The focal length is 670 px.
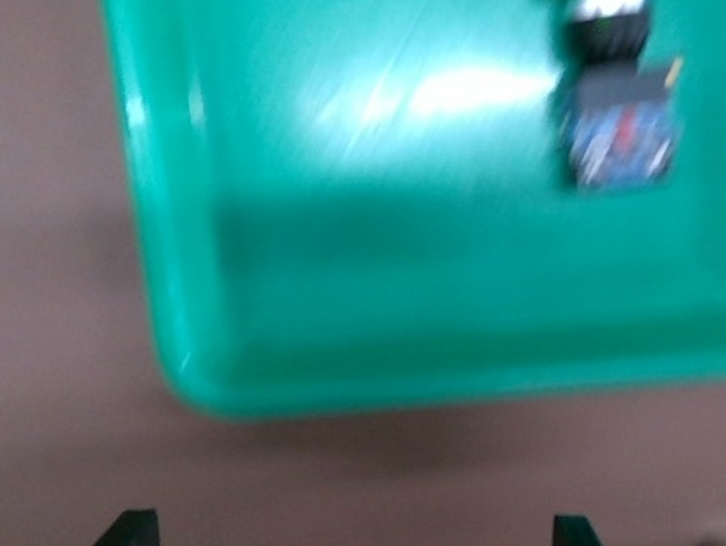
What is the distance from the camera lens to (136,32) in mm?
239

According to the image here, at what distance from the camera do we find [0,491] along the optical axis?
29.7 centimetres

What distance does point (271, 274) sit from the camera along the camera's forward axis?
27.1cm

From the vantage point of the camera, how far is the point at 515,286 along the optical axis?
26.6cm

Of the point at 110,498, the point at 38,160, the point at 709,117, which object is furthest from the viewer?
the point at 110,498

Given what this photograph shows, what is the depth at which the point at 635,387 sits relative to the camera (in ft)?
0.887

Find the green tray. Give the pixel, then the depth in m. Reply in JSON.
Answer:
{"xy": [179, 305], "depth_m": 0.255}

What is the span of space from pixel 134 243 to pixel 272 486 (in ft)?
0.382

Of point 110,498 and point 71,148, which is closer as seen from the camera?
point 71,148

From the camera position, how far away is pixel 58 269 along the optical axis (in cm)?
27.7

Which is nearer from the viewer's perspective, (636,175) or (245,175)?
(636,175)

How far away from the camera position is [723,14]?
0.243 metres

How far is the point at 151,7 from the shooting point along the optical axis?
245 millimetres

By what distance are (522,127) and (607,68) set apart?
0.129 ft

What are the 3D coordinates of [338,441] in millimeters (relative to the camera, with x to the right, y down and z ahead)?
(-10, 71, 282)

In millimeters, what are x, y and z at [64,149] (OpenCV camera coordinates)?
(-115, -48, 269)

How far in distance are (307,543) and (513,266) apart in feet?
0.491

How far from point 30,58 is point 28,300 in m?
0.095
